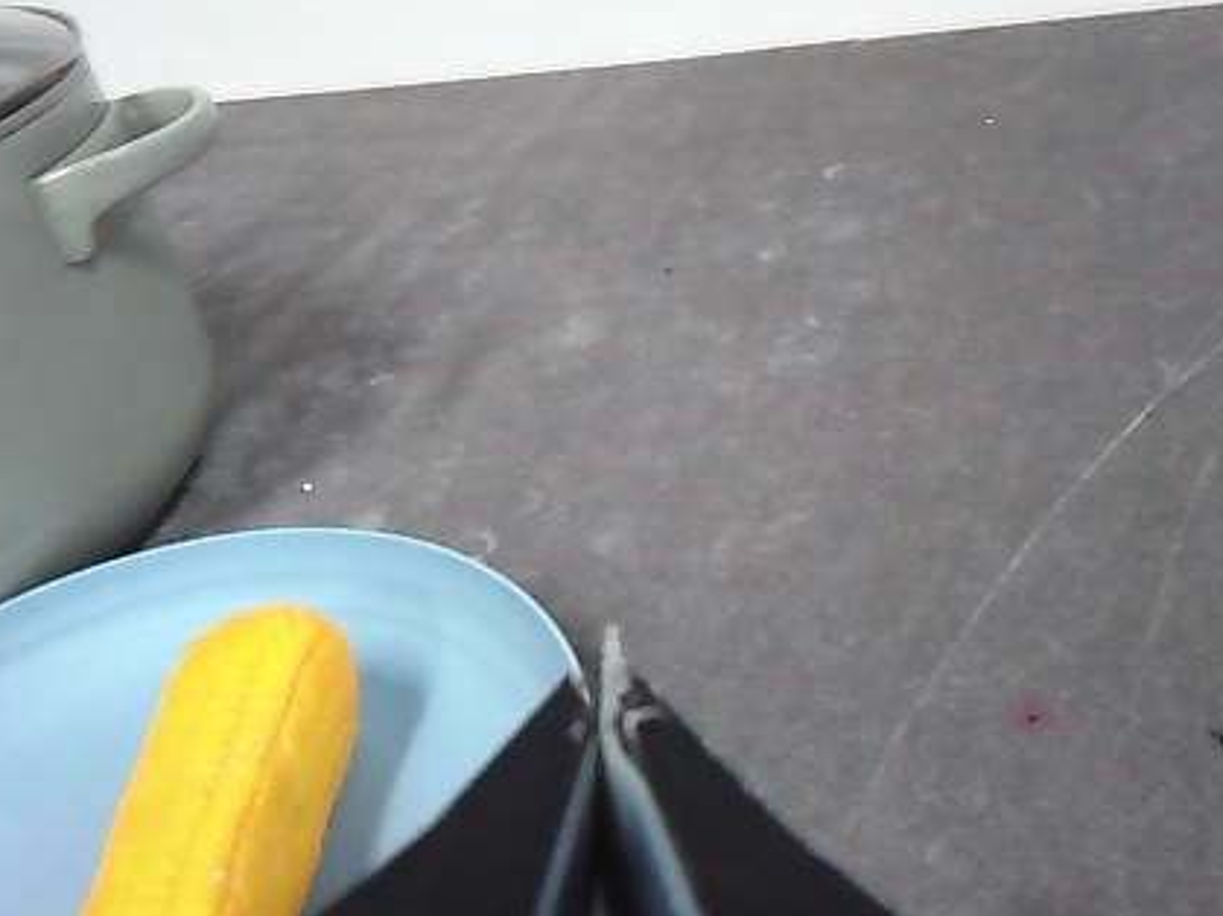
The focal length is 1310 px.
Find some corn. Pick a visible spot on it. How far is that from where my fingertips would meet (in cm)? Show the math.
Where the fingertips would meet: at (602, 704), depth ≈ 13.4 cm
Corn: at (220, 821), depth ≈ 25.2 cm
Ahead = object depth − fingertip depth = 25.2 − 13.4 = 11.8 cm
Right of the fingertips ≈ -7.3 cm
Down from the fingertips ≈ 4.5 cm
Straight-line distance = √(ahead² + right² + down²) = √(11.8² + (-7.3)² + 4.5²) = 14.6 cm
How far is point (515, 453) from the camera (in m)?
0.427
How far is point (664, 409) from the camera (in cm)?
43.3
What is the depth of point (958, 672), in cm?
30.8
